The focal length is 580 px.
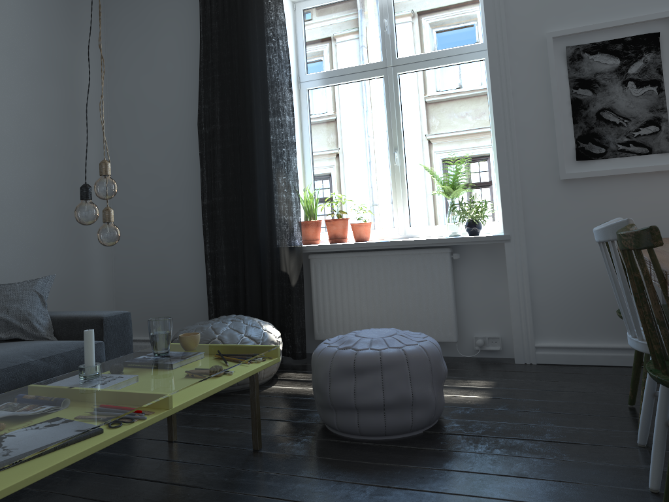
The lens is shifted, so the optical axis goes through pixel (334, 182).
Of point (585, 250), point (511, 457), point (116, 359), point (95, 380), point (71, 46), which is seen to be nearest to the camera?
point (511, 457)

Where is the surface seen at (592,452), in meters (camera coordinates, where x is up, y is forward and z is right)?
(-0.98, 2.09, 0.94)

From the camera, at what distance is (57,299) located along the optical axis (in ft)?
13.8

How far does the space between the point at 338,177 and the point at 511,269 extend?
5.14ft

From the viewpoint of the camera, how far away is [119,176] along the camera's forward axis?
4.74 meters

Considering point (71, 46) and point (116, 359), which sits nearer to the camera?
point (71, 46)

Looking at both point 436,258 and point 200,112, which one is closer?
point 436,258

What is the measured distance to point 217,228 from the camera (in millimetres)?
4126

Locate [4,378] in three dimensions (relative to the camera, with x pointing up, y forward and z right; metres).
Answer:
(-0.85, 2.49, -1.43)

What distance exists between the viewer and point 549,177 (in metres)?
3.44

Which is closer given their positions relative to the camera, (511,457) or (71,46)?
(511,457)

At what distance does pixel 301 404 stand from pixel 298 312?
3.25 ft

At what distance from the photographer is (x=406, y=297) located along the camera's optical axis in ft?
12.4

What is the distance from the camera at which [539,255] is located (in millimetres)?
3444

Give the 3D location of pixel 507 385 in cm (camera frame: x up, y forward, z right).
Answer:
(-106, 299, 90)

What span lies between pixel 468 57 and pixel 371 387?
264 centimetres

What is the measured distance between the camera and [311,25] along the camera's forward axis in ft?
15.3

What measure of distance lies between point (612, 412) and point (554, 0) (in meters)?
2.32

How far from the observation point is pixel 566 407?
260 centimetres

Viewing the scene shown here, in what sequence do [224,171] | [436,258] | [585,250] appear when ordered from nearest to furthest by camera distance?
[585,250]
[436,258]
[224,171]

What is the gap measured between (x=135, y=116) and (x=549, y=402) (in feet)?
12.1

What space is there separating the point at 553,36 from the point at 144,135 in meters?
3.14

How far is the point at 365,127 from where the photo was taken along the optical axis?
14.6ft
